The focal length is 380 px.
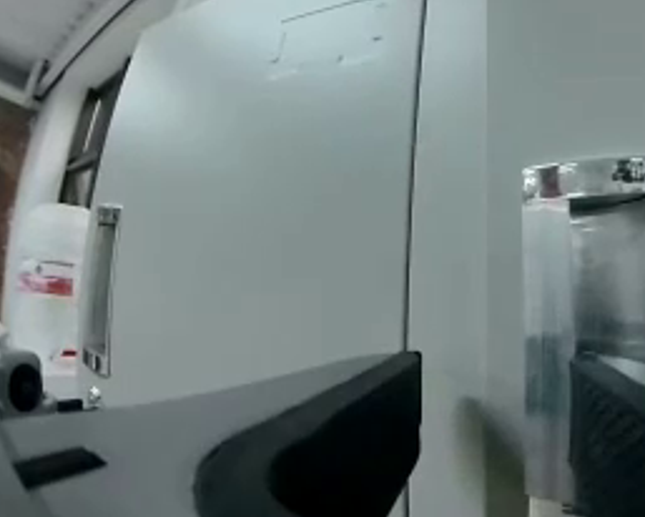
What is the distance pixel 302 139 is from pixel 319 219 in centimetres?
4.0

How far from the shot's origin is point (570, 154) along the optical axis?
0.094 metres

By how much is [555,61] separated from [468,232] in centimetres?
6.7

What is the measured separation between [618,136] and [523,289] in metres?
0.056

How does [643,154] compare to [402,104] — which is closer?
[643,154]

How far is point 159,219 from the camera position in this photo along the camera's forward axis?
238 millimetres

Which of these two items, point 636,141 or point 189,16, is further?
point 189,16

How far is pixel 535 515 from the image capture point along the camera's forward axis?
108mm

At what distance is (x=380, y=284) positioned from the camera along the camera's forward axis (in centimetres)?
14.0

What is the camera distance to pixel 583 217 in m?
0.091

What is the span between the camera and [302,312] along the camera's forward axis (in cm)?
16.3

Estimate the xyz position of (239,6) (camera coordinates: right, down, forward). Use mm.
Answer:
(-67, -161, 233)

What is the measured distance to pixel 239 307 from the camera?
0.187 m

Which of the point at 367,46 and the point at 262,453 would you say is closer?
the point at 262,453

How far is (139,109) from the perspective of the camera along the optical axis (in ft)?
0.934

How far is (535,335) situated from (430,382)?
0.041 m

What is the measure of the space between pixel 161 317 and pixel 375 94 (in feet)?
0.545

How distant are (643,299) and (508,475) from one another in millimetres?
70

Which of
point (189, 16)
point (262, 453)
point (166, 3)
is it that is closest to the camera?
point (262, 453)

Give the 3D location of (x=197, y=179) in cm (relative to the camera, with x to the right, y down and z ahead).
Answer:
(-7.1, -4.1, 22.1)

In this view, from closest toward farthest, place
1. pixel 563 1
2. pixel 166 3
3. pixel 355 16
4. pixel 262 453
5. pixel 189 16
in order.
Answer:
pixel 262 453 < pixel 563 1 < pixel 355 16 < pixel 189 16 < pixel 166 3

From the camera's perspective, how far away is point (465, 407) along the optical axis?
116mm

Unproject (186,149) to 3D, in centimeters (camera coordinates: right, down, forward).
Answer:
(-8.3, -6.1, 23.3)
